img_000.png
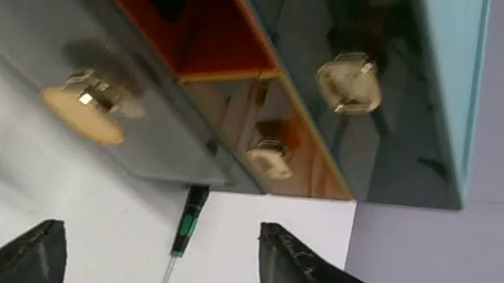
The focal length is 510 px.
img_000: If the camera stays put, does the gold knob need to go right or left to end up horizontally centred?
left

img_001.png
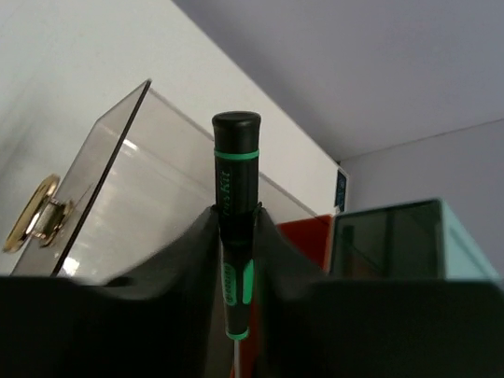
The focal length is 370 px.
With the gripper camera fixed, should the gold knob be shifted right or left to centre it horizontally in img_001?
right

